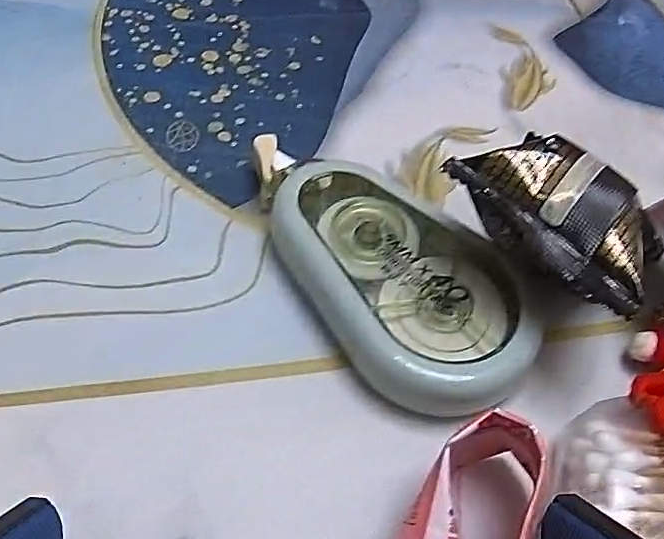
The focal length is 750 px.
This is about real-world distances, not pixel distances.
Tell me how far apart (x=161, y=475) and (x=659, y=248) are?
0.140 meters

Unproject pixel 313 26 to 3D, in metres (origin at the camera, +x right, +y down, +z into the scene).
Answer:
(-0.006, -0.091, 0.270)

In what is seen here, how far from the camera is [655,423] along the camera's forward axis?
16.8cm

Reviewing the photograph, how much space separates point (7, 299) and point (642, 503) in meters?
0.168

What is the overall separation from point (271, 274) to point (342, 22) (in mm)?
120

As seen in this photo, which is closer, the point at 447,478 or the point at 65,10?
the point at 447,478

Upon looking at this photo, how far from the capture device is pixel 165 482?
166 millimetres

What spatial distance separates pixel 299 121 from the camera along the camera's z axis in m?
0.240

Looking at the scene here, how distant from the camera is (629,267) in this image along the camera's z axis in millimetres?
167

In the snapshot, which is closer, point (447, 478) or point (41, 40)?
point (447, 478)

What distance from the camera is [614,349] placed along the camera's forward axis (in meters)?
0.199

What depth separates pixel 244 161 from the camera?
227 millimetres

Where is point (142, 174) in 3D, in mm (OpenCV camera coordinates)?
(-57, -29, 221)

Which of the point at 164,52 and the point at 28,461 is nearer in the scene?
the point at 28,461

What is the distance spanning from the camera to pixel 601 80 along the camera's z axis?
0.892ft

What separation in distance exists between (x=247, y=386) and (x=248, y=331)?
0.016m

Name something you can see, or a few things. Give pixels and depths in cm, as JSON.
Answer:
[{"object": "dark foil packet", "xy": [562, 223], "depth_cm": 17.2}, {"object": "folded pink tube", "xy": [428, 523], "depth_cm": 14.9}, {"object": "pale green tape dispenser", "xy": [400, 283], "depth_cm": 18.9}]

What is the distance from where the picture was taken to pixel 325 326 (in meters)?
0.195
